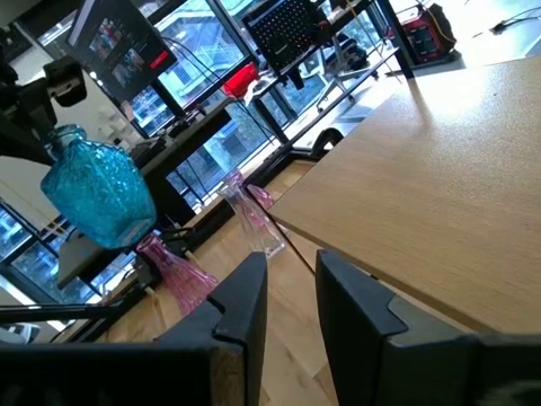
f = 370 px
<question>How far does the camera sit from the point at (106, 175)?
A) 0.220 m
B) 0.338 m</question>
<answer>B</answer>
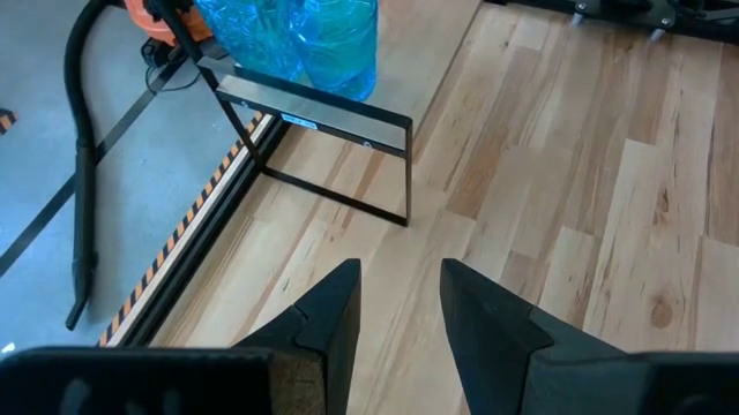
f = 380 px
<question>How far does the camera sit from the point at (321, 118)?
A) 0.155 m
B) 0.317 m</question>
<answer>B</answer>
